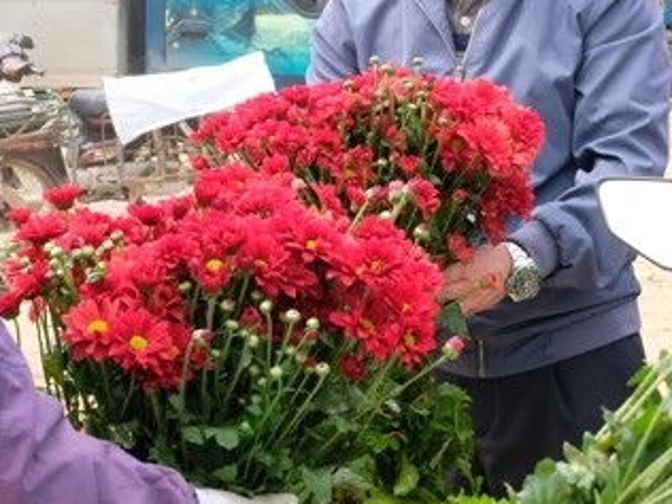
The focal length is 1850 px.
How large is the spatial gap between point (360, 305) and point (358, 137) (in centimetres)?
63

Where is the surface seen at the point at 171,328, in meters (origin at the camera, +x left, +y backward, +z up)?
(0.20, -2.23, -0.09)

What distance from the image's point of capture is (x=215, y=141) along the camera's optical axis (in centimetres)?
298

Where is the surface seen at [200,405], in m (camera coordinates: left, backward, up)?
(0.17, -2.33, -0.19)

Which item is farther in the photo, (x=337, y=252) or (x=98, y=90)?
(x=98, y=90)

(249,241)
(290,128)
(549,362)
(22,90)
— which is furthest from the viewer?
(22,90)

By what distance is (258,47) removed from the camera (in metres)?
15.4

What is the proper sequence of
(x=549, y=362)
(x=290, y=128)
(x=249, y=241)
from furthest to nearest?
(x=549, y=362) > (x=290, y=128) > (x=249, y=241)

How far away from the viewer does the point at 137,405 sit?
2346 mm

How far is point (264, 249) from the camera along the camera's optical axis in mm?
2271

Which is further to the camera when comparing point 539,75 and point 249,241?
point 539,75

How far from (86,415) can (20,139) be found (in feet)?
35.3

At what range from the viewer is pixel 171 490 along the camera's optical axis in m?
2.13

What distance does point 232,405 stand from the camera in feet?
7.72

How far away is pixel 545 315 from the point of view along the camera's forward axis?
3402 mm

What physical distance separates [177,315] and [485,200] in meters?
0.82

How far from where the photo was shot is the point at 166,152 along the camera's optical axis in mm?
13773

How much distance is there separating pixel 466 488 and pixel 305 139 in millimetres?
763

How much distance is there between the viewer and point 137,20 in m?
16.0

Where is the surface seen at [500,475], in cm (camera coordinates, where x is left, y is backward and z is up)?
(-31, -351, -42)

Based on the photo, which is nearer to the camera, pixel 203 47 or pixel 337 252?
pixel 337 252

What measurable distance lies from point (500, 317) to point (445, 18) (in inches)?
22.8

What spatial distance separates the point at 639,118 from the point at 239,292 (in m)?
1.21
